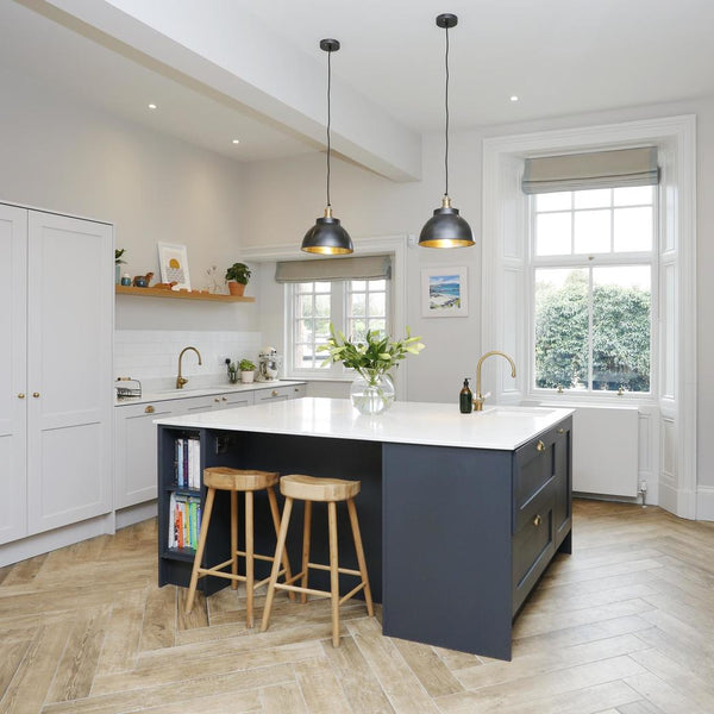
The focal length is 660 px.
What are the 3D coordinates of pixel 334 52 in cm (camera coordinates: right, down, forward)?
(-13, -186, 406)

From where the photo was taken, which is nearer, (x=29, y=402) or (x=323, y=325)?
(x=29, y=402)

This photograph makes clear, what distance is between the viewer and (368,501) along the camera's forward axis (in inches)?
129

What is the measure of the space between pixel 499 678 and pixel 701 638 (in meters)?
1.01

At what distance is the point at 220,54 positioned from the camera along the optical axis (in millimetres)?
3332

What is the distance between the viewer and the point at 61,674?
257cm

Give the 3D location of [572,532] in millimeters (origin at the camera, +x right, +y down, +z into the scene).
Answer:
(1463, 1189, 4496)

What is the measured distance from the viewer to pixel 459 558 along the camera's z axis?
2756 mm

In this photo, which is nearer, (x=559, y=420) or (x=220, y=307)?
(x=559, y=420)

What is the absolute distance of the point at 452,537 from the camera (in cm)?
277

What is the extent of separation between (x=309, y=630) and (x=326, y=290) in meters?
4.20

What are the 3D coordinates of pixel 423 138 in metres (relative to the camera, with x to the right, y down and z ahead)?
(0.56, -1.87, 5.68)

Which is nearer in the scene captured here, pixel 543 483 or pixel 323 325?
pixel 543 483

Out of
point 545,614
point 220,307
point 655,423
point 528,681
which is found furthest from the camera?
point 220,307

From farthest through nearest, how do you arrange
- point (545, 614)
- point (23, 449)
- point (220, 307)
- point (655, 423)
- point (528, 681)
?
point (220, 307)
point (655, 423)
point (23, 449)
point (545, 614)
point (528, 681)

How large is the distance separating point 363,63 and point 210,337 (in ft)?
9.81

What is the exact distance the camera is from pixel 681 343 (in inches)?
193

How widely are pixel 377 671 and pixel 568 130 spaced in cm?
429

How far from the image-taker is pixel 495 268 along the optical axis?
17.8ft

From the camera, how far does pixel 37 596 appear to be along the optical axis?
3.37 meters

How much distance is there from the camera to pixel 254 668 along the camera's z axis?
2.61 m

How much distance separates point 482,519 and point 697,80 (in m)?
3.60

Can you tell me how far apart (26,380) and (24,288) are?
21.0 inches
